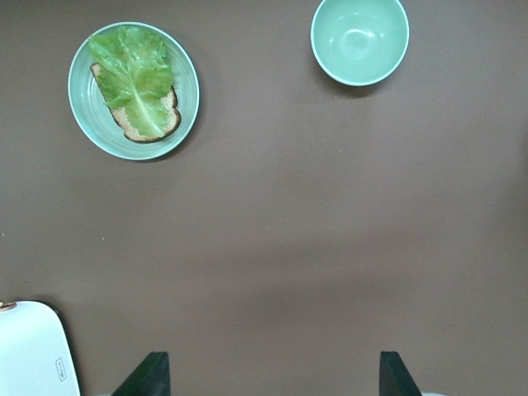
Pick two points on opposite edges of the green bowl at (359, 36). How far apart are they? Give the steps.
Actual size ≈ 13.6 cm
Opposite edges: (311, 43), (407, 43)
Apparent size = 407 - 311 = 96 px
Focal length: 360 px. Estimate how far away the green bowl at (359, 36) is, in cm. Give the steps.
Depth = focal length × actual size / apparent size = 360 × 13.6 / 96 = 51.0 cm
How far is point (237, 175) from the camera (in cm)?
56.9
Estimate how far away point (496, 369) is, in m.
0.61
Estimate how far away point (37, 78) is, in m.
0.56
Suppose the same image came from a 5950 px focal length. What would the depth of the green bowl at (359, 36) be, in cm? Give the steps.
Depth = focal length × actual size / apparent size = 5950 × 13.6 / 96 = 842.9 cm
